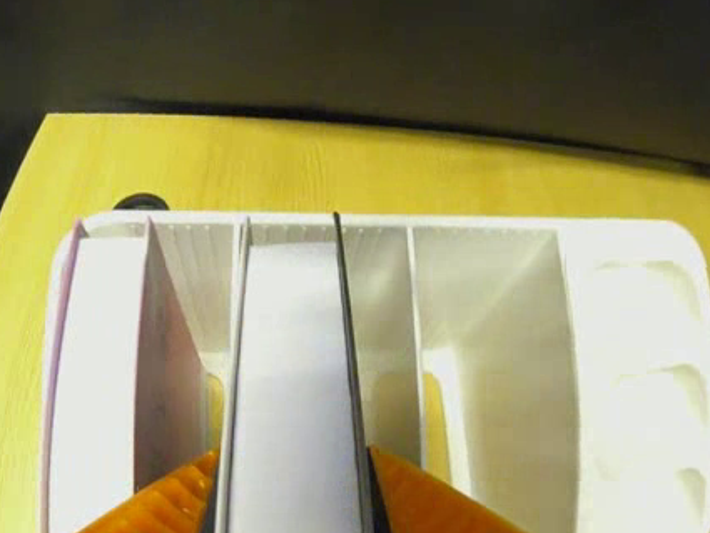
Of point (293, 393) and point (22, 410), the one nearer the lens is point (293, 393).
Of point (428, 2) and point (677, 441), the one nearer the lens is point (677, 441).
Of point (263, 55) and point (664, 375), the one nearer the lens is point (664, 375).
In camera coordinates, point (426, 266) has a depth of twenty-nine centimetres.
